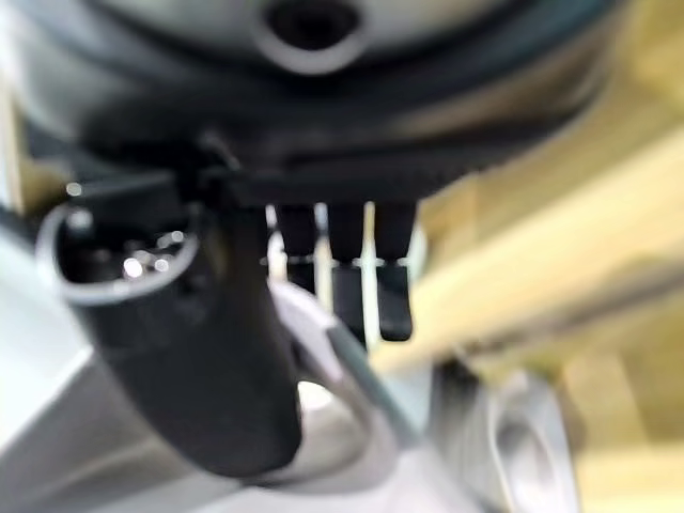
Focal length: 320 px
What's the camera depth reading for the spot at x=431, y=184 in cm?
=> 6.4 centimetres
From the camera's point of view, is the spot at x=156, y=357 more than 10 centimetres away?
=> no
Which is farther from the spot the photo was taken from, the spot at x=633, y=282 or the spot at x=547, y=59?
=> the spot at x=633, y=282
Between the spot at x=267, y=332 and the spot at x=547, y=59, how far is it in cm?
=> 6.9 centimetres
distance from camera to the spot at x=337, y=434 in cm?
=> 9.5 centimetres
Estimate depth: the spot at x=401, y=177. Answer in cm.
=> 6.1 centimetres
